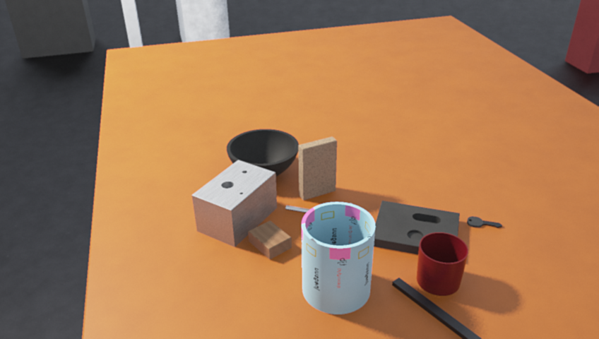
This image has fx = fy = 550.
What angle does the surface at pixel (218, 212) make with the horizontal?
90 deg
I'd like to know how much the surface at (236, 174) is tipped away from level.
0 deg
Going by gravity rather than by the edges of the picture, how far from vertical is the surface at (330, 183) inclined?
0 deg
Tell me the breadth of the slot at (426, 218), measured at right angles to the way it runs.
1.5 centimeters
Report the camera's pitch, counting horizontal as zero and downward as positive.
33 deg
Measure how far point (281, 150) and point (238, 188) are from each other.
15.3 centimeters
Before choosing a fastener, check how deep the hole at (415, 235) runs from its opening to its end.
0.4 centimeters
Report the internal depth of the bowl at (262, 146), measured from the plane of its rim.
3.9 centimeters
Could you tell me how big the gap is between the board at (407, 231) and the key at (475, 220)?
1.0 centimeters
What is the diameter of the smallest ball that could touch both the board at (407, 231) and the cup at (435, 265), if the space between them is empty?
1.2 centimeters
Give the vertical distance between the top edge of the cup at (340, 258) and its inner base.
8.3 centimeters
